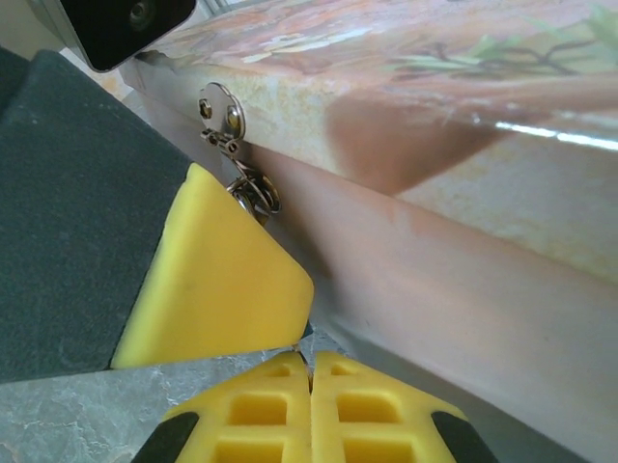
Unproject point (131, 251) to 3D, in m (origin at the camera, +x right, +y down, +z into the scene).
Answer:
(-0.030, 0.004, 0.062)

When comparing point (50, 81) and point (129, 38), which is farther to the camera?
point (129, 38)

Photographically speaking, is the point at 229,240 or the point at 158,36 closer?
the point at 229,240

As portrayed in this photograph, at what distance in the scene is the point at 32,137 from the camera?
0.197 ft

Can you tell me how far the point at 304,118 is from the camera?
0.068 m

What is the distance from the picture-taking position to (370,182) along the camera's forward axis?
6.5 cm

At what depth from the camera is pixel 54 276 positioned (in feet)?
0.190

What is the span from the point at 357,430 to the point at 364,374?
0.72 inches

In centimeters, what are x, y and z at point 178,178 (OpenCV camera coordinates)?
(-2.4, -0.9, 6.7)

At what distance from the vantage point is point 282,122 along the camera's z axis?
7.4 centimetres

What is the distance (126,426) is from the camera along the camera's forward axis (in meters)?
0.213

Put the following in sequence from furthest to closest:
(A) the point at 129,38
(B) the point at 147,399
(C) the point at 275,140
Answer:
1. (B) the point at 147,399
2. (A) the point at 129,38
3. (C) the point at 275,140

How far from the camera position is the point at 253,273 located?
0.075 meters

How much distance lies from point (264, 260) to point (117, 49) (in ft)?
0.285

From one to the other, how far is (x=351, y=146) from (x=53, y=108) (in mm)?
50

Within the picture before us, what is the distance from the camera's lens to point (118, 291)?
0.060 metres

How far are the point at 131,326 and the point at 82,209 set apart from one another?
2.1 cm

